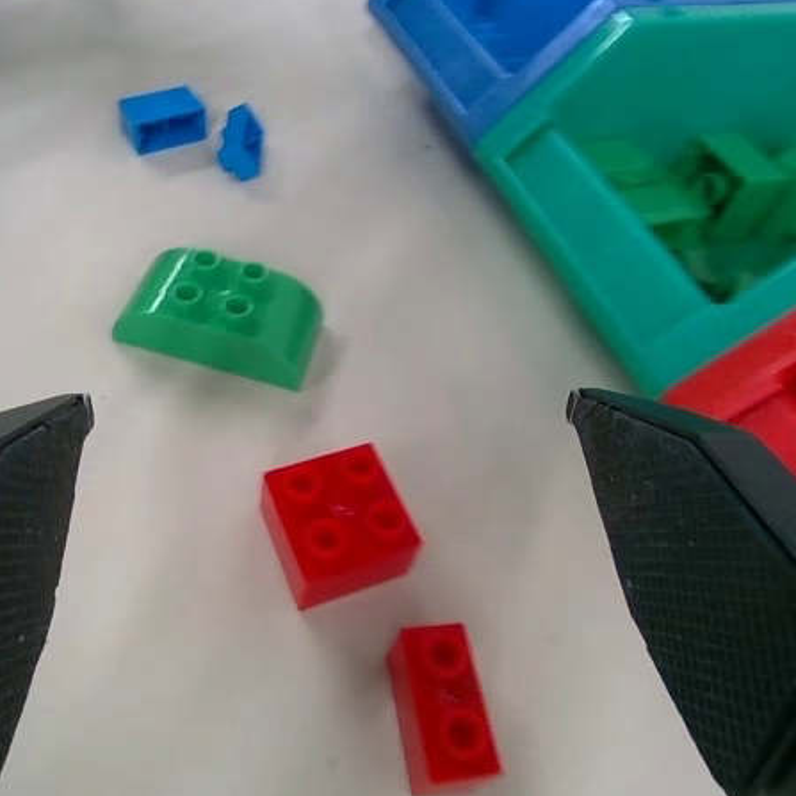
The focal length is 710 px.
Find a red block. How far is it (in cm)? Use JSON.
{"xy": [344, 536], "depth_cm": 17.4}
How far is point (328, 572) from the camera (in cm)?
16.9
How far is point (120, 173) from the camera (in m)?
0.284
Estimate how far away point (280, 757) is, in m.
0.159
